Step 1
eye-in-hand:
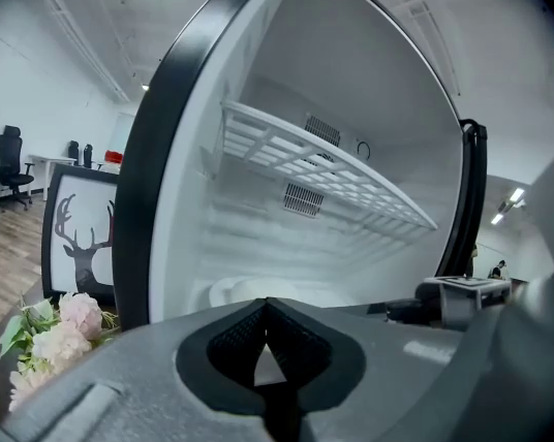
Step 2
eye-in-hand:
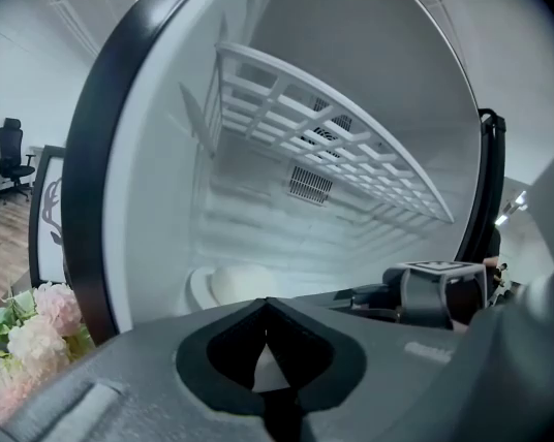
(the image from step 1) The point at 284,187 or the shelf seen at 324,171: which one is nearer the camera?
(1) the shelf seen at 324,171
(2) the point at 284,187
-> (1)
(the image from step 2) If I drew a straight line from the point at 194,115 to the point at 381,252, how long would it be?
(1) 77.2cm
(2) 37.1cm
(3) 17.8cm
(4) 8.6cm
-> (2)
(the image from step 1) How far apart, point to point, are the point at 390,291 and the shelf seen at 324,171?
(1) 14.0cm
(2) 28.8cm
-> (2)
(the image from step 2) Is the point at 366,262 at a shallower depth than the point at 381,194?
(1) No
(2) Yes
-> (1)
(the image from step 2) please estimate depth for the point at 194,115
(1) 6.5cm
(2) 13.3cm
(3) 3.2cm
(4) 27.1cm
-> (1)
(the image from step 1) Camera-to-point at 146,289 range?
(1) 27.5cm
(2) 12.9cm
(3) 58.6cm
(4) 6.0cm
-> (4)
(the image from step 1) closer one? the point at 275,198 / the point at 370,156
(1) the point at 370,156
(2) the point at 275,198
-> (2)
